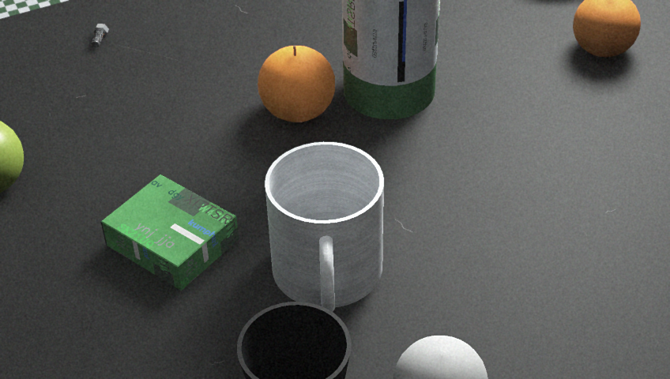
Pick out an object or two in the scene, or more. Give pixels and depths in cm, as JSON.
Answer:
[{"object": "bolt", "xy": [99, 34], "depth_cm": 114.7}]

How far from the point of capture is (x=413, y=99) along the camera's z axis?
104.7cm

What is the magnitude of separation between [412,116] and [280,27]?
0.639 ft

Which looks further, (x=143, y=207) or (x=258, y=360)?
(x=143, y=207)

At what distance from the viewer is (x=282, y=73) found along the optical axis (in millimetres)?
1012

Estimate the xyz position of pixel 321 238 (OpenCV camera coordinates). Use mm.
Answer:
(-10, 36, 835)

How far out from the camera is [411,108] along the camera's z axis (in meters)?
1.053

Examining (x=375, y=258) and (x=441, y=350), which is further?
(x=375, y=258)

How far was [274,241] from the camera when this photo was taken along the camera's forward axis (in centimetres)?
87.2

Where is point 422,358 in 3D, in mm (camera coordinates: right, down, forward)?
(60, 115, 774)

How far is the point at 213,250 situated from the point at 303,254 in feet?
0.332

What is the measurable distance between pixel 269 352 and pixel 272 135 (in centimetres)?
29.3

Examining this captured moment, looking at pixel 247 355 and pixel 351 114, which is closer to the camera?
pixel 247 355

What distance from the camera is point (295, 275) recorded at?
875mm

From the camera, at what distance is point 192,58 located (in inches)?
44.49

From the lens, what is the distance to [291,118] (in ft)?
3.383

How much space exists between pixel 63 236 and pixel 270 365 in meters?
0.249

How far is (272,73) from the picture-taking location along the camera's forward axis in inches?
40.03
